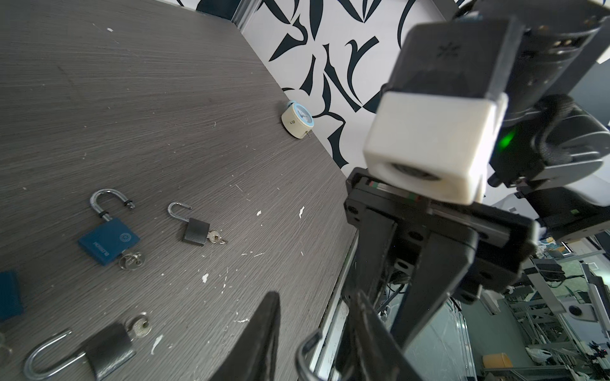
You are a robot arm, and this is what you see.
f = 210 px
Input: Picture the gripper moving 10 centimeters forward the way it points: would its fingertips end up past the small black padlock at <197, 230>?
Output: nope
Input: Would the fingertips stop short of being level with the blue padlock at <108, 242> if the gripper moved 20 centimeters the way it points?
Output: nope
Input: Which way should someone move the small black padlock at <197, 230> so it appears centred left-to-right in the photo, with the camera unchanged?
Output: right
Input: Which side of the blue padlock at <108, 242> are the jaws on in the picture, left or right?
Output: right
